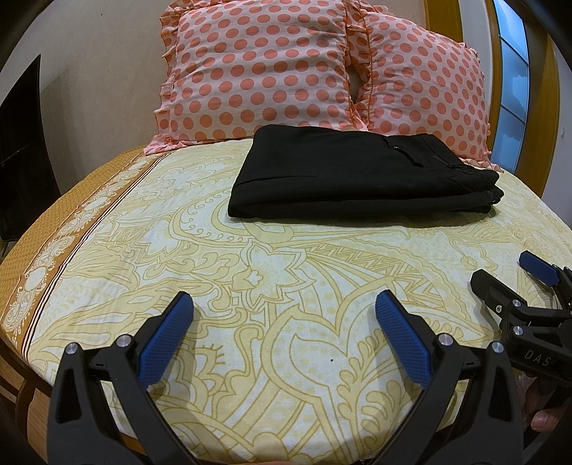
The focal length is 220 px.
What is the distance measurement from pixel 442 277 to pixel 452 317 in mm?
35

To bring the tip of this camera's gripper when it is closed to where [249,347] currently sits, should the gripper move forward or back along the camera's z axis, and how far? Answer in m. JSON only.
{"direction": "back", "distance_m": 0.034}

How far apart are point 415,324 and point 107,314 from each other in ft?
0.569

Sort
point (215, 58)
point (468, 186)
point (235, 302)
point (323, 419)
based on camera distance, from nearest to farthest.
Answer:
point (323, 419) < point (235, 302) < point (468, 186) < point (215, 58)

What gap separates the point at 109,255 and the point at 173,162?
0.769 feet

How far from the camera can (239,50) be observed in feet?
1.114

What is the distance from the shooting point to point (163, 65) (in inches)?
16.07

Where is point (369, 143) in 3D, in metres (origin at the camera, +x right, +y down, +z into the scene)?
(0.127, -0.138, 0.296)

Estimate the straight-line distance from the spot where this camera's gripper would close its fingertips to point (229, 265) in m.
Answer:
0.041

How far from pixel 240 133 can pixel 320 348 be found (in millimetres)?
432

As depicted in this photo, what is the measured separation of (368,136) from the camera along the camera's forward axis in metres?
0.321

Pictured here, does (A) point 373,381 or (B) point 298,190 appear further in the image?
(B) point 298,190

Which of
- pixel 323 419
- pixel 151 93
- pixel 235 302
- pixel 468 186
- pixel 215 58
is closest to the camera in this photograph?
pixel 323 419

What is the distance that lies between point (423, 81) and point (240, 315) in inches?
22.02

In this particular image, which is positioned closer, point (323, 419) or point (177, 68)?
point (323, 419)

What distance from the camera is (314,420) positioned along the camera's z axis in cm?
6.7

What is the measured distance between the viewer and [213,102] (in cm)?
37.8

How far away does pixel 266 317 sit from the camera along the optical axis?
11.1 centimetres

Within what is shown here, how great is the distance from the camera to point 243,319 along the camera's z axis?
4.30 inches

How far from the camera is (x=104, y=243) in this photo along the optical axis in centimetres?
15.7

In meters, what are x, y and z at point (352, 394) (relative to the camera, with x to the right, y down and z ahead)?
(0.030, 0.072, 0.076)

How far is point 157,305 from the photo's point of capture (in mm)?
112

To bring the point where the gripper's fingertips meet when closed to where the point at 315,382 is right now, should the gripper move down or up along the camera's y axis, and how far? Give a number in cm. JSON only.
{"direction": "down", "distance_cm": 3.2}

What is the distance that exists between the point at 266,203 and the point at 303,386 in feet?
0.444

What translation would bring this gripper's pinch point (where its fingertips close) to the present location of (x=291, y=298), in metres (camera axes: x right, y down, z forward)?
(0.003, 0.002, -0.010)

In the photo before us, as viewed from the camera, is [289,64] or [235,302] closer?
[235,302]

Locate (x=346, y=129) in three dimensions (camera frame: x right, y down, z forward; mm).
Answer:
(124, -214, 402)
